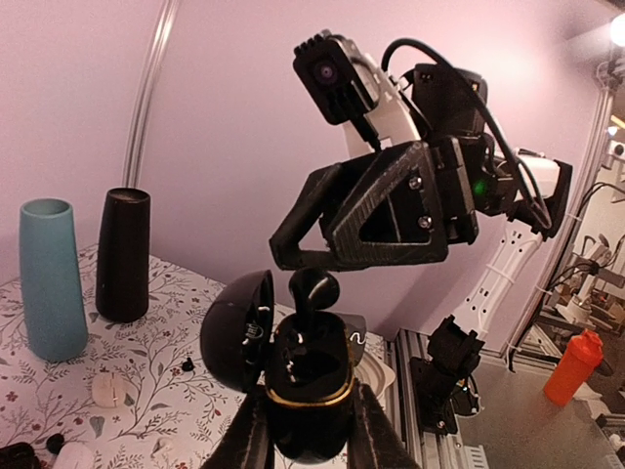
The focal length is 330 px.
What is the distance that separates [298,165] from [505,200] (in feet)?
1.56

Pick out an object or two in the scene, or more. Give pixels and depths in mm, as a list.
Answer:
- small glossy black earbud (314, 289): 107 mm
- glossy black pebble-shaped charging case (308, 375): 78 mm

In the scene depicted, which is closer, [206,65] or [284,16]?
[284,16]

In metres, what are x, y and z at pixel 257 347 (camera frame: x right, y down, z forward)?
(-0.013, 0.030, 0.082)

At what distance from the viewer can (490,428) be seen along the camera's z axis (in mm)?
449

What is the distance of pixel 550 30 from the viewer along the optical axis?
0.51 metres

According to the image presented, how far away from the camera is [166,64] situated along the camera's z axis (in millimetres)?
683

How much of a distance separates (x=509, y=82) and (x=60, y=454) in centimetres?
92.2

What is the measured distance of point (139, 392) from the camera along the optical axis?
14.52 inches

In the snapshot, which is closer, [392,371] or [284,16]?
[392,371]

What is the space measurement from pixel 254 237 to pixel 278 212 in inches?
3.29

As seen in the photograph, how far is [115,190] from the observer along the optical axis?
45.6 centimetres

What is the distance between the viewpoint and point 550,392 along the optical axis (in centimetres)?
54.8

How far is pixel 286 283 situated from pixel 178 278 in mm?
242

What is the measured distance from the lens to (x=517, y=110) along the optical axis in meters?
0.57

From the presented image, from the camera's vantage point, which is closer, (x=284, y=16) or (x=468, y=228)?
(x=468, y=228)

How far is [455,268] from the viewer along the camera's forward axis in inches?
26.84

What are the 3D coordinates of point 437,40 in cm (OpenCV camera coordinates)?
(26.1, -38.4, 56.8)
